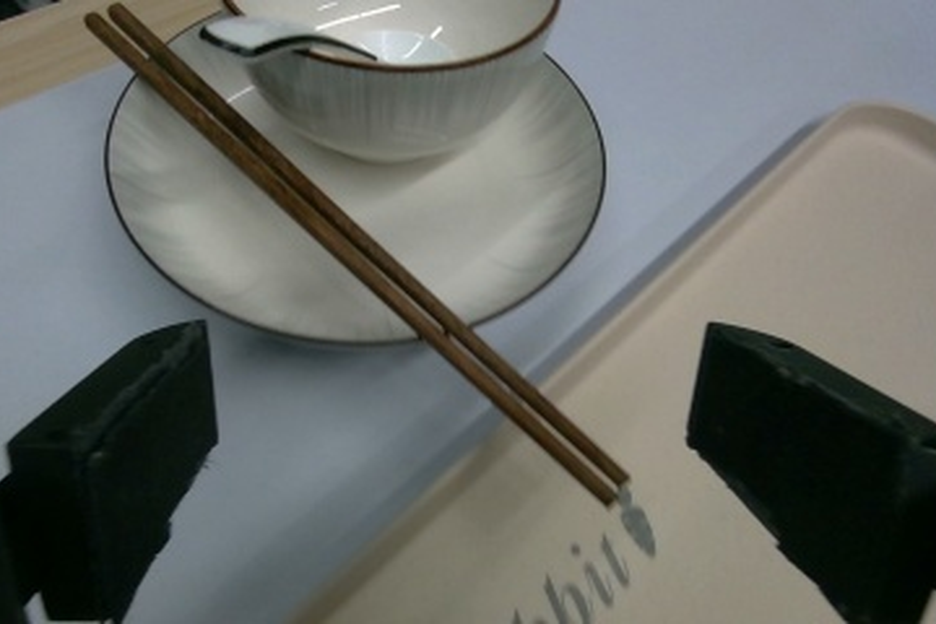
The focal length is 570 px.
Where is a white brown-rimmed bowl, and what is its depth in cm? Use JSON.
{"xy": [401, 107], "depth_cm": 17.1}
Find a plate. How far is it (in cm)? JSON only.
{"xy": [482, 214], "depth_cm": 22.2}
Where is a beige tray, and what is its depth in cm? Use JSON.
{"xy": [817, 266], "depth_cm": 23.1}
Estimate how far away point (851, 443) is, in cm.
6.6
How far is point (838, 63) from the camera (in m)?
0.31
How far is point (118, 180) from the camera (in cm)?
18.9
